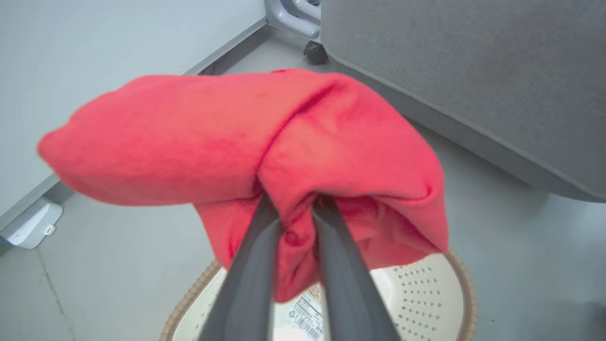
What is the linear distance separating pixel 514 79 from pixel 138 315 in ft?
2.107

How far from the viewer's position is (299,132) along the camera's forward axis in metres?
0.081

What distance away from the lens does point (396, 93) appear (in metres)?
0.414

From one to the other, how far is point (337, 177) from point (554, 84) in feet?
1.099

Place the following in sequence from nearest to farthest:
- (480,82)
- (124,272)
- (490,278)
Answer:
1. (480,82)
2. (490,278)
3. (124,272)

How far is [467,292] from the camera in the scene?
21.9 centimetres

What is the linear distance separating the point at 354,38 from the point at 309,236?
1.312 ft

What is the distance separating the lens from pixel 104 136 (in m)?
0.086

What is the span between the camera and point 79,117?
9.1 centimetres

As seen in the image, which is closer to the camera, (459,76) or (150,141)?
(150,141)

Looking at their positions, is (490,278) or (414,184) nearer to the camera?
(414,184)

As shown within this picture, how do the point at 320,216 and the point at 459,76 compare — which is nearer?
the point at 320,216

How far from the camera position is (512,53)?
0.256 meters

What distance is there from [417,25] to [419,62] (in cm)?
5.3

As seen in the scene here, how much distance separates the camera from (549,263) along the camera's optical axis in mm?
357

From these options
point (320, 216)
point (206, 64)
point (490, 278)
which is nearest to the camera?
point (320, 216)

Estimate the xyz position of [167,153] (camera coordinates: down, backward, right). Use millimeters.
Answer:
(-4, -83, -49)

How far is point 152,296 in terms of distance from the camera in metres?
0.374

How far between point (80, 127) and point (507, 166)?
1.682 ft

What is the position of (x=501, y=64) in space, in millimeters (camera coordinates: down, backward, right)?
(-121, -271, 241)

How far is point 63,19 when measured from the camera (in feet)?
1.022

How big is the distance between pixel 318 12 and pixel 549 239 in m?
0.720

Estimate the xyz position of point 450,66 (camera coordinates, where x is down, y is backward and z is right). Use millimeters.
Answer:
(-135, -314, 204)
